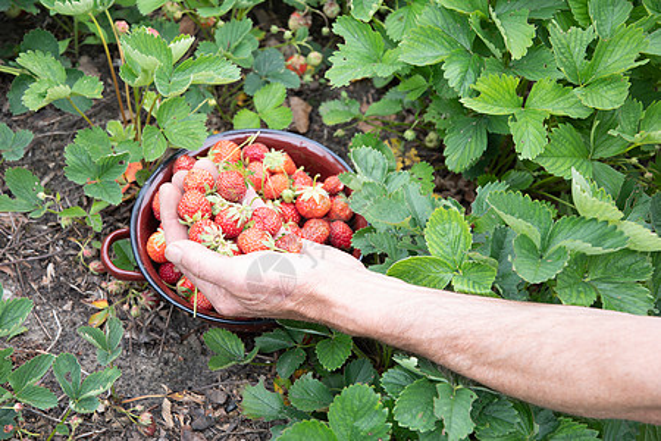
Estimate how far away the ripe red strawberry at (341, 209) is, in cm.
85.1
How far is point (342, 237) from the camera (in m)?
0.834
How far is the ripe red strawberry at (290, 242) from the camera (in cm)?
78.8
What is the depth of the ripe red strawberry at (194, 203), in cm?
80.5
